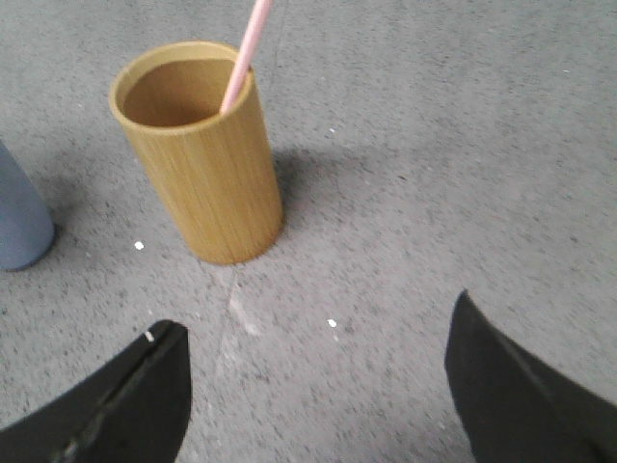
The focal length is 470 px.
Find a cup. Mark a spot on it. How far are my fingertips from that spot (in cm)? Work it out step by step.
Where the fingertips would meet: pixel (317, 350), depth ~ 11.7 cm
Cup: pixel (206, 158), depth ~ 26.1 cm
Ahead = object depth - fingertip depth = 26.1 - 11.7 = 14.4 cm
Right of the fingertips ~ -5.7 cm
Down from the fingertips ~ -6.6 cm
Straight-line distance = sqrt(ahead**2 + right**2 + down**2) = sqrt(14.4**2 + (-5.7)**2 + (-6.6)**2) = 16.8 cm
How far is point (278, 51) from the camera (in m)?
0.50
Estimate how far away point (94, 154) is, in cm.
43.8
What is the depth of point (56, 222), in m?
0.39
